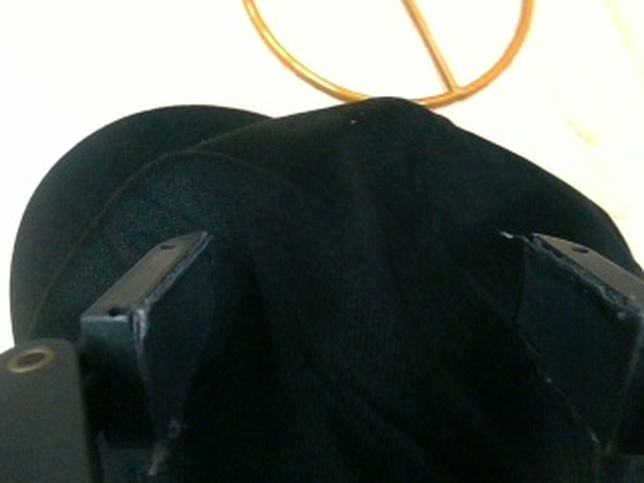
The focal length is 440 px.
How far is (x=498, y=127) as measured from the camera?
0.23 meters

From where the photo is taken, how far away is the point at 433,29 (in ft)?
0.77

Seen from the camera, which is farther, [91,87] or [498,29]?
[498,29]

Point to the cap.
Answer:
(369, 262)

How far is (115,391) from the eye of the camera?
7.0cm

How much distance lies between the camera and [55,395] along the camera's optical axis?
5.7 cm

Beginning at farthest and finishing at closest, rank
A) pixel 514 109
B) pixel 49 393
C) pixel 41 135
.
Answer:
pixel 514 109 > pixel 41 135 > pixel 49 393

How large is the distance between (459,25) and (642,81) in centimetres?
11.2

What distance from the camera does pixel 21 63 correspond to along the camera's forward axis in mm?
206

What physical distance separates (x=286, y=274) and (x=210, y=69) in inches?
5.64

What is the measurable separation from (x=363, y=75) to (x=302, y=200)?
0.13 metres

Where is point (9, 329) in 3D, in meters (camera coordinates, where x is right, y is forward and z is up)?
(-0.139, 0.192, -0.039)

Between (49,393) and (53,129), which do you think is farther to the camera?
(53,129)

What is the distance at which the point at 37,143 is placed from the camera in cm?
20.3

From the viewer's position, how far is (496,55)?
239 millimetres

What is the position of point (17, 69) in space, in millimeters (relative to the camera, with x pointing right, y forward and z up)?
(-145, 206, 82)

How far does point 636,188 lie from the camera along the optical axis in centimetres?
24.0

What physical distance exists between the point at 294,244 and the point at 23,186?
154mm
